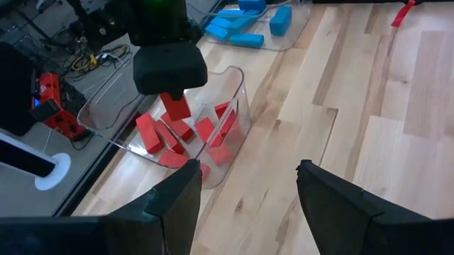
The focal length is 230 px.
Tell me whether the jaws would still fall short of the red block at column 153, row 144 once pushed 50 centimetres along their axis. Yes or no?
no
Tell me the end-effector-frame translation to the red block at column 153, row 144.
left: 14.5 centimetres; down: 10.9 centimetres; forward: 27.8 centimetres
